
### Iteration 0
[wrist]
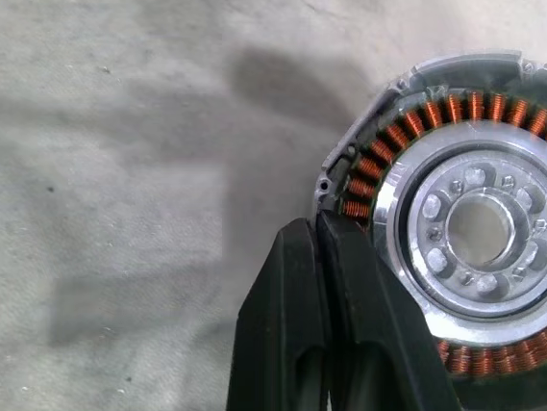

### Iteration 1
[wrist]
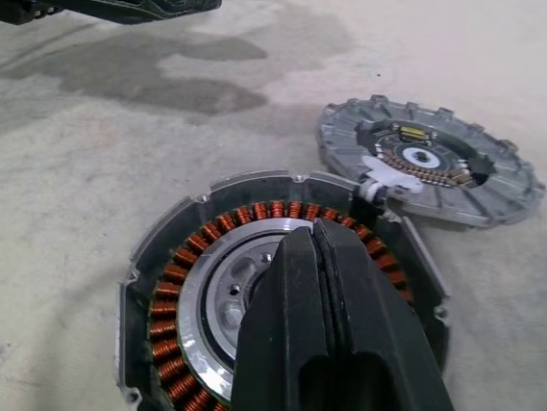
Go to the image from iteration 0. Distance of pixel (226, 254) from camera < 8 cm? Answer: Nope
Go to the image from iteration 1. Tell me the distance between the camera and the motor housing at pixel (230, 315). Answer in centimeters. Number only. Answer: 11
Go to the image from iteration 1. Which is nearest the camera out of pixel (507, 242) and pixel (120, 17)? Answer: pixel (120, 17)
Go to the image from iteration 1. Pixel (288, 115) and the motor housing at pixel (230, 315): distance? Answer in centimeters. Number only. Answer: 12
